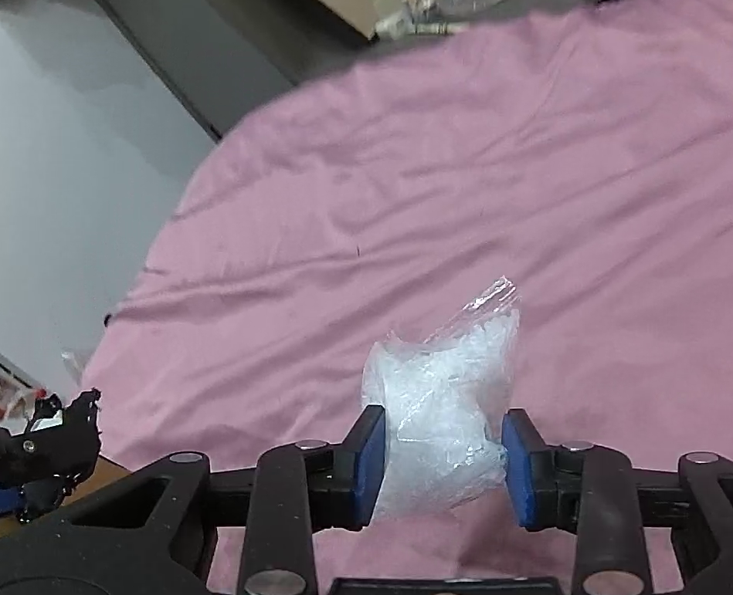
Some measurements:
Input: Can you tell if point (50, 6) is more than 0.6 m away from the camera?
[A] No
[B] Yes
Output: B
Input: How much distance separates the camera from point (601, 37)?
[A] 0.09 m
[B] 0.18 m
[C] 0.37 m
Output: C
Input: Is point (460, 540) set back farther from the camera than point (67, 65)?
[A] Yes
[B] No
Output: B
